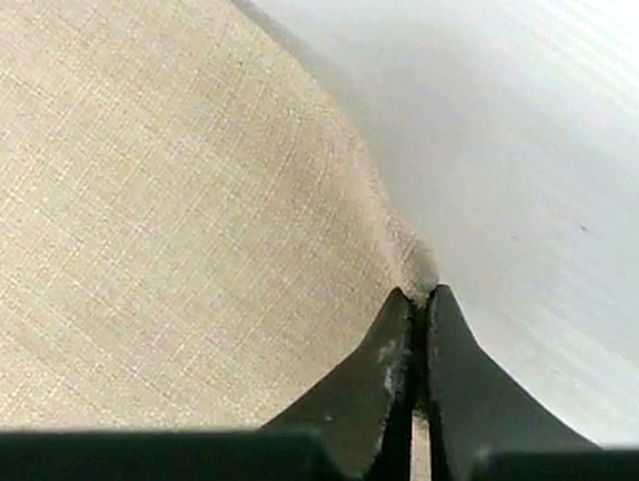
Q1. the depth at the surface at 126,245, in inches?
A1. 6.3 in

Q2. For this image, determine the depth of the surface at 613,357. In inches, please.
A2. 6.4 in

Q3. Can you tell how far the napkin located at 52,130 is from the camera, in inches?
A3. 6.3 in

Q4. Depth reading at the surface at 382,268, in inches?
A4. 6.3 in

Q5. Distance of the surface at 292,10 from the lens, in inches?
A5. 6.2 in

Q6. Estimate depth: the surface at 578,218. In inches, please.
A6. 6.3 in

